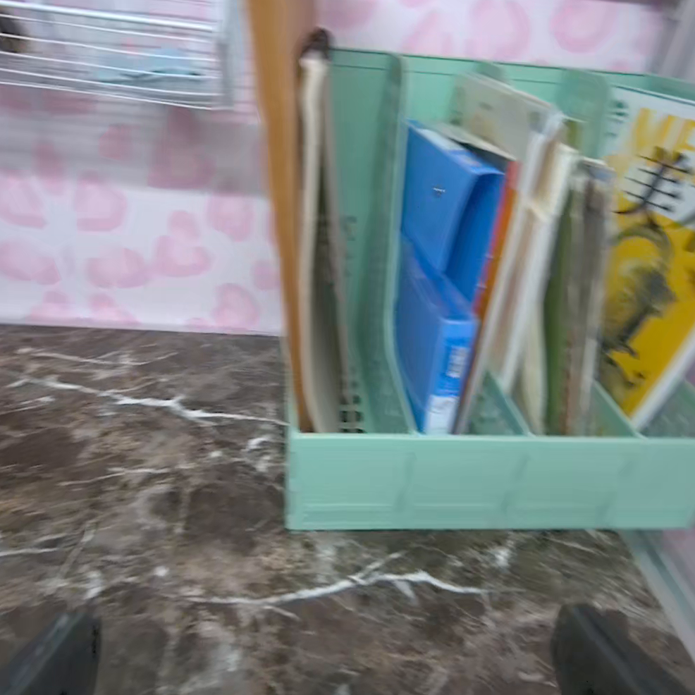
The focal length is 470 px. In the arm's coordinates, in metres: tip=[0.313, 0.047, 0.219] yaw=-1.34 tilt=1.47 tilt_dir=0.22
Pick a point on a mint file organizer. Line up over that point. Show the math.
Mint file organizer: at (512, 476)
Spot straight below the gripper: below the picture
Offset right in the picture ≈ 0.143 m
Offset up in the picture ≈ 0.192 m
Picture right, in the arm's axes = (cos(yaw), sin(yaw)) = (cos(-1.34), sin(-1.34)) = (0.229, -0.973)
Picture up, in the arm's axes = (-sin(yaw), cos(yaw)) = (0.973, 0.229)
Move = offset right × picture right + offset up × picture up = 0.143 × (0.229, -0.973) + 0.192 × (0.973, 0.229) = (0.220, -0.095) m
New position = tip + move = (0.313, 0.047) + (0.220, -0.095) = (0.533, -0.048) m
Length of the move = √(0.220² + (-0.095)²) = 0.240 m
Already lined up (within 0.02 m)? 0.240 ≥ 0.02, so no
